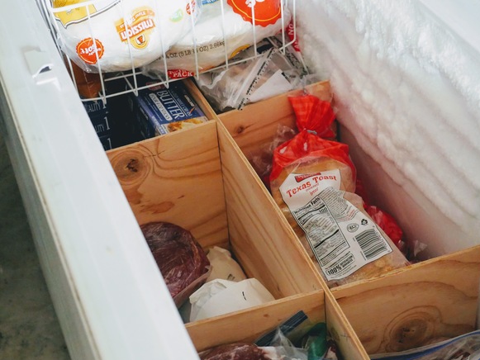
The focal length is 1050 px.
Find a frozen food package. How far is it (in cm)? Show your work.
Pixel: (328, 201)
Opposite edges: (290, 98), (361, 278)
Size in pixels = sqrt((361 - 290)^2 + (278 - 98)^2) = 193 px
Real size: about 30.3 cm
Distance = focal length * real size / size in pixels = 1050 * 30.3 / 193 = 164.8 cm
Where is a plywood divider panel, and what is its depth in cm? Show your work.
Pixel: (263, 229)
Opposite edges: (218, 124), (294, 294)
Size in pixels = sqrt((294 - 218)^2 + (294 - 124)^2) = 186 px
Real size: about 29.3 cm
Distance = focal length * real size / size in pixels = 1050 * 29.3 / 186 = 165.4 cm
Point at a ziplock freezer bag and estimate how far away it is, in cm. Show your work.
Pixel: (253, 80)
Opposite edges: (203, 93), (303, 69)
Size in pixels = sqrt((303 - 203)^2 + (93 - 69)^2) = 103 px
Real size: about 17.4 cm
Distance = focal length * real size / size in pixels = 1050 * 17.4 / 103 = 177.4 cm
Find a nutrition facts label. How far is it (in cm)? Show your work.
Pixel: (332, 224)
Opposite edges: (292, 173), (364, 264)
Size in pixels = sqrt((364 - 292)^2 + (264 - 173)^2) = 116 px
Real size: about 17.7 cm
Distance = focal length * real size / size in pixels = 1050 * 17.7 / 116 = 160.2 cm
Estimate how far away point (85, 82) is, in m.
1.71
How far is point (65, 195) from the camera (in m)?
1.20
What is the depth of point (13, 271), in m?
2.00
